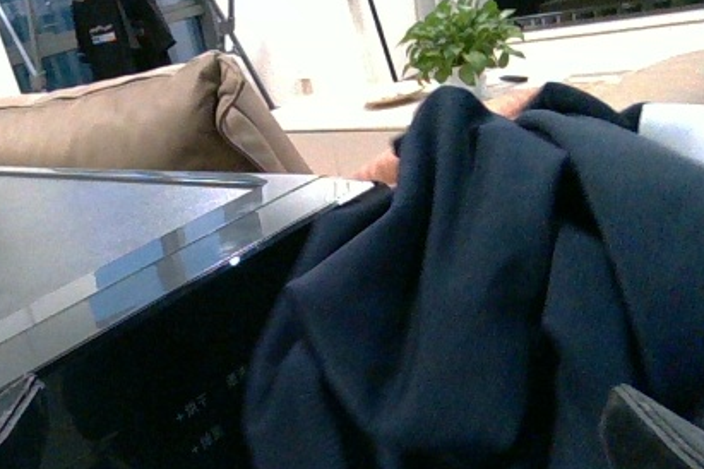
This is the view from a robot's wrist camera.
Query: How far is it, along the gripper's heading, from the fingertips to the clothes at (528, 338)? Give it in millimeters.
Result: 67
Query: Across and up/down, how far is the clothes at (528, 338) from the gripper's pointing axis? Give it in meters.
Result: 0.062 to the right / 0.036 down
